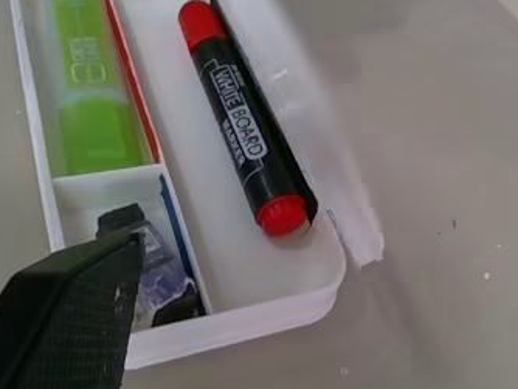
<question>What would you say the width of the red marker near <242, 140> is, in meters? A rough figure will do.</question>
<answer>About 0.02m.</answer>
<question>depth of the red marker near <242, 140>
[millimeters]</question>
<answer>Depth: 227mm.</answer>
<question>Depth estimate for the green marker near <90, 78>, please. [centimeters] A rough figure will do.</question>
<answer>About 24cm.</answer>
